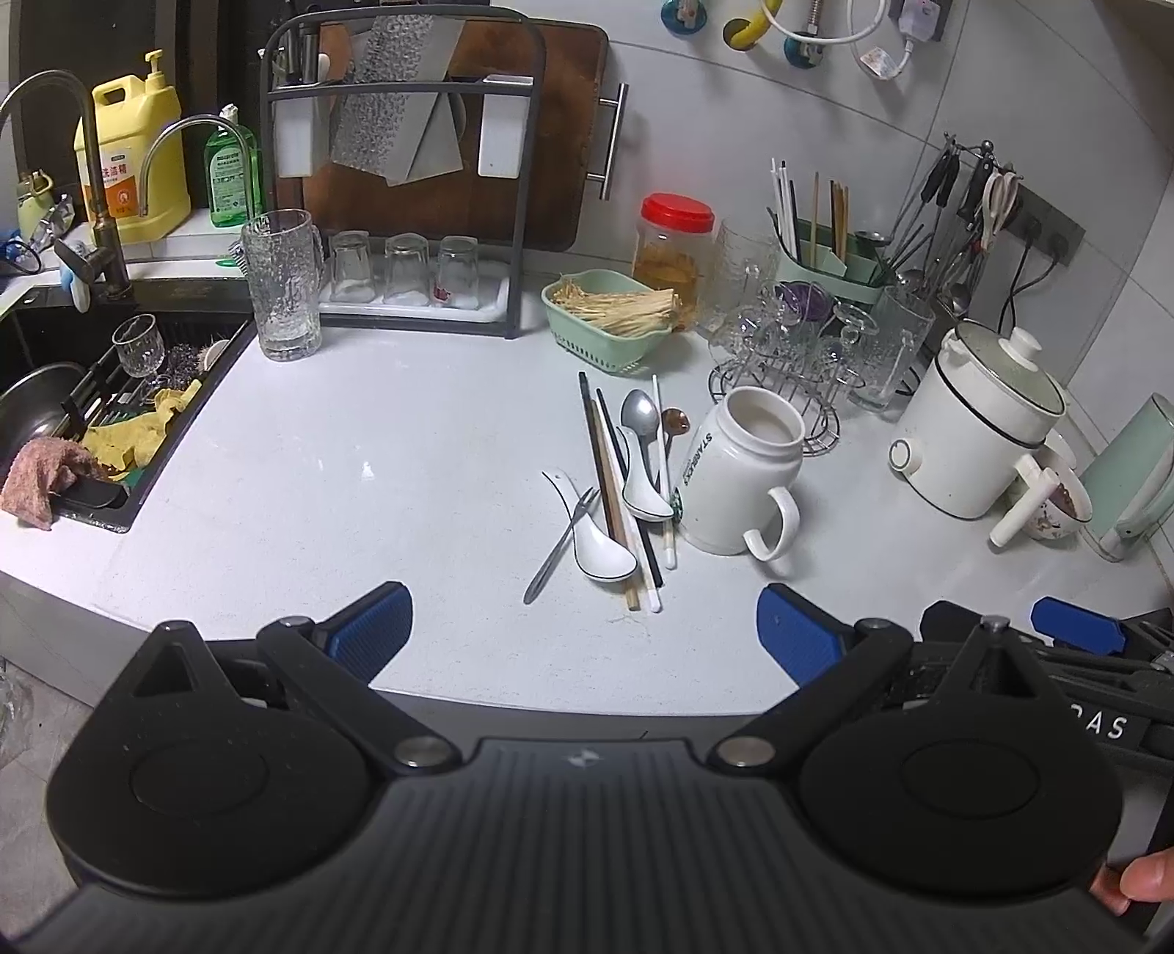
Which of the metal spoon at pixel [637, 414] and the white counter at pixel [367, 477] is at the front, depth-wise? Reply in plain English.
The white counter is closest.

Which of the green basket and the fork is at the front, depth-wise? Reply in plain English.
The fork is closest.

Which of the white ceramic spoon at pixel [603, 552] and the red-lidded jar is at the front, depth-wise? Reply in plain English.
The white ceramic spoon is closest.

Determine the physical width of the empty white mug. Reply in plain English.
9.2 centimeters, roughly.

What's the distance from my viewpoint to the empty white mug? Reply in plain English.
It's 40.1 centimeters away.

